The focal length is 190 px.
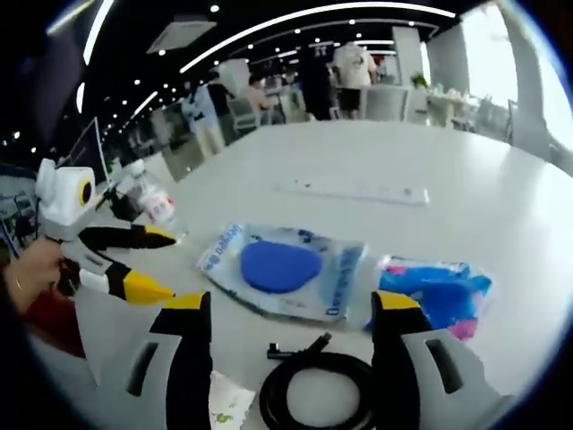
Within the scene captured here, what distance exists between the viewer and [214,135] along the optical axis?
2495 mm

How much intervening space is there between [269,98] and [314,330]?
342.5cm

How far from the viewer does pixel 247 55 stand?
3315 millimetres

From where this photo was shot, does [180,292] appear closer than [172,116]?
Yes

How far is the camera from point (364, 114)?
3.768ft

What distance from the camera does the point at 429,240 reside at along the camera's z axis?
0.684 feet

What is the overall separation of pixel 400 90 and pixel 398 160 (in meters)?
1.109

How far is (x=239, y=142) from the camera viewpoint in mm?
828

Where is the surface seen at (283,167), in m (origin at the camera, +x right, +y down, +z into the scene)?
(-0.017, -0.111, 0.476)

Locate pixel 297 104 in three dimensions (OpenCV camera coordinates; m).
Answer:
(0.159, -2.265, 3.569)

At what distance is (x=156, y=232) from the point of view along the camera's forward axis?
20.1 centimetres

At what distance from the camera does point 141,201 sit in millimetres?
255

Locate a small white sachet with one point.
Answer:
(223, 402)

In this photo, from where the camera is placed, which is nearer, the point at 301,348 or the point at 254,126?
the point at 301,348

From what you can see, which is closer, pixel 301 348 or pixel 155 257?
pixel 301 348

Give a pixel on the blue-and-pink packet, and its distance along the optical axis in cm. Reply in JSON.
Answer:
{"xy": [435, 292], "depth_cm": 12.9}

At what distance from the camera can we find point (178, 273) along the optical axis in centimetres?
26.0

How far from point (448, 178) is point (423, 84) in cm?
309.9

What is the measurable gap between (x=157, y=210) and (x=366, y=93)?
1.342 m
